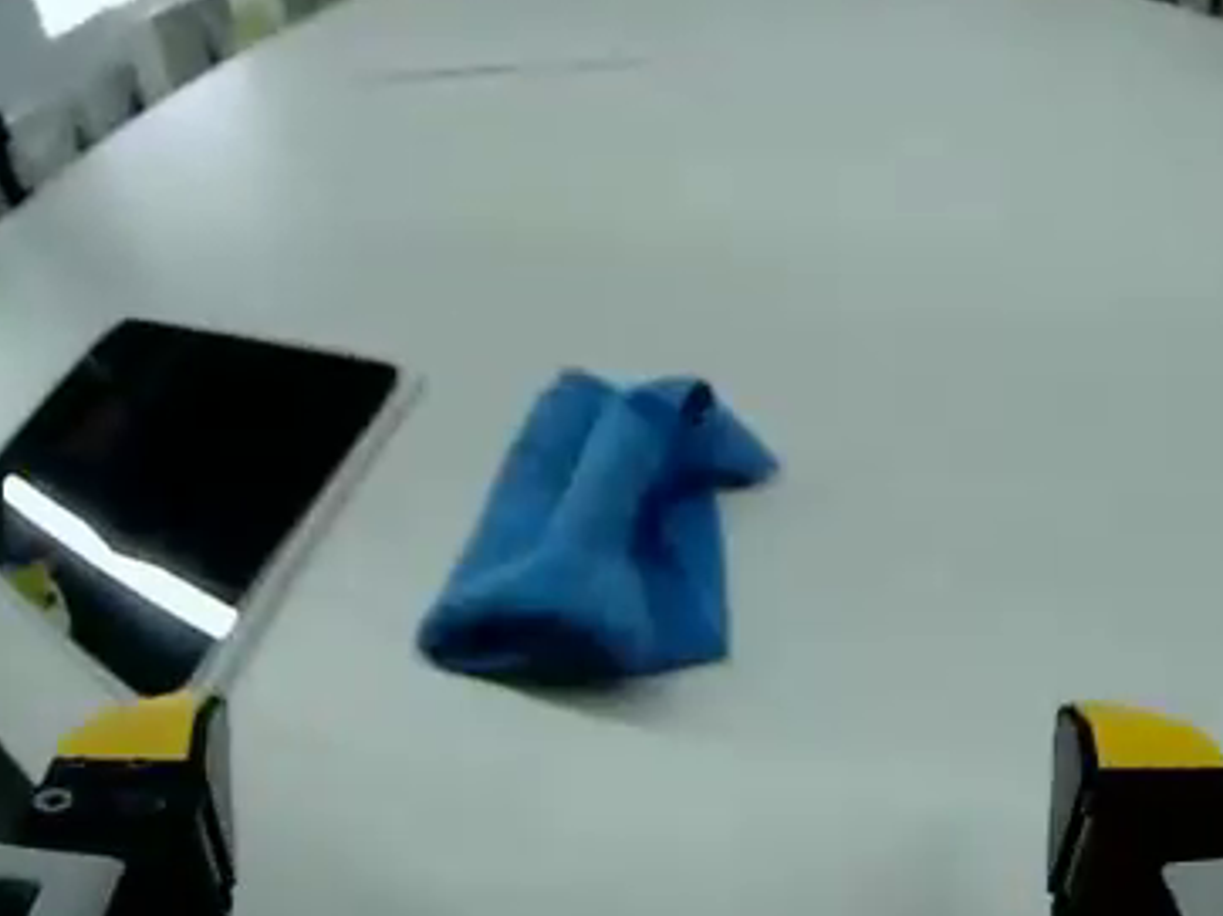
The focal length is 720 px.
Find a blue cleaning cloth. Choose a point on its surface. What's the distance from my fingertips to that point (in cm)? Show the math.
Where the fingertips would meet: pixel (668, 681), depth ≈ 12.8 cm
Blue cleaning cloth: pixel (589, 579), depth ≈ 16.2 cm
Forward = object depth − fingertip depth = 16.2 − 12.8 = 3.4 cm
Right of the fingertips ≈ -1.6 cm
Down from the fingertips ≈ -1.1 cm
Straight-line distance = √(forward² + right² + down²) = √(3.4² + (-1.6)² + (-1.1)²) = 3.9 cm
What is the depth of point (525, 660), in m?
0.170
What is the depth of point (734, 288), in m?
0.287
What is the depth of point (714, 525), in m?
0.201
